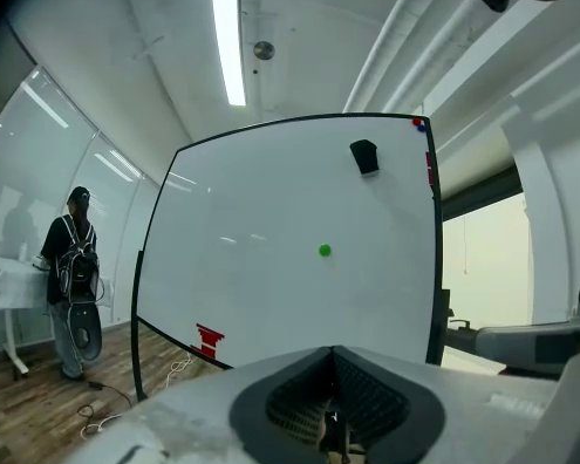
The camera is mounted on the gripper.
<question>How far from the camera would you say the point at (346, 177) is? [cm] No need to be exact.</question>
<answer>about 47 centimetres</answer>
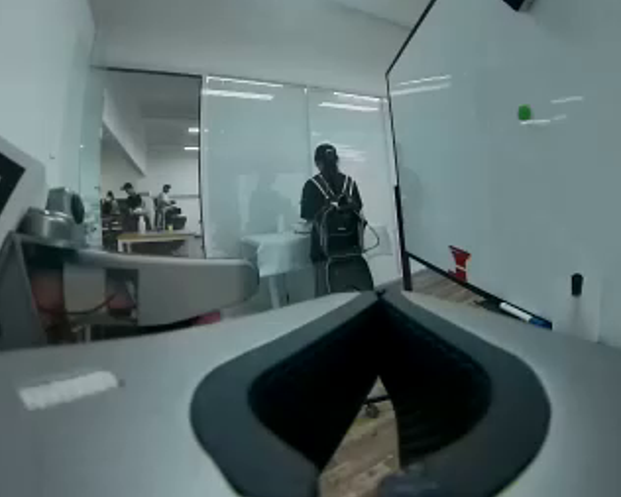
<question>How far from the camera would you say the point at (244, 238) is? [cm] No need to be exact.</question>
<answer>about 275 centimetres</answer>
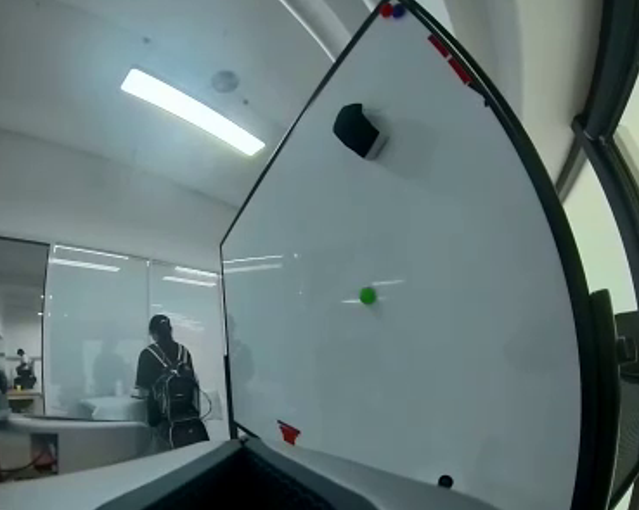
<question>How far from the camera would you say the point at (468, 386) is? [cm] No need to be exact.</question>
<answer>about 29 centimetres</answer>
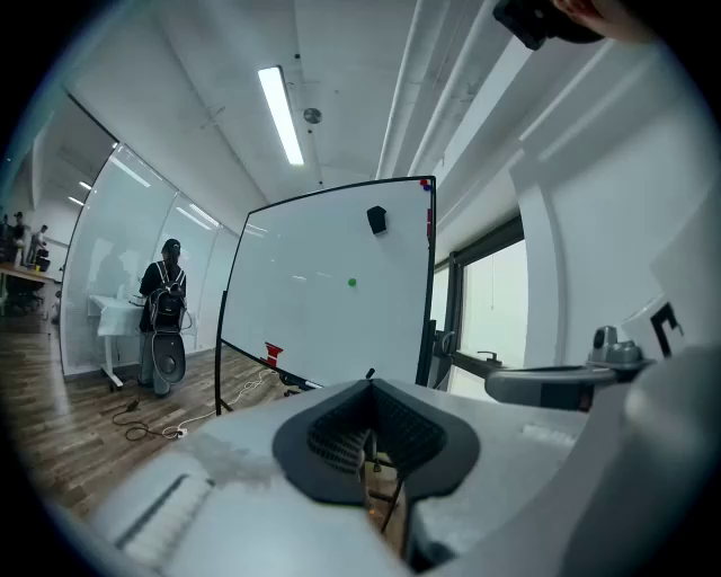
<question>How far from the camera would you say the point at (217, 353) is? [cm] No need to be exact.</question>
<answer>about 86 centimetres</answer>
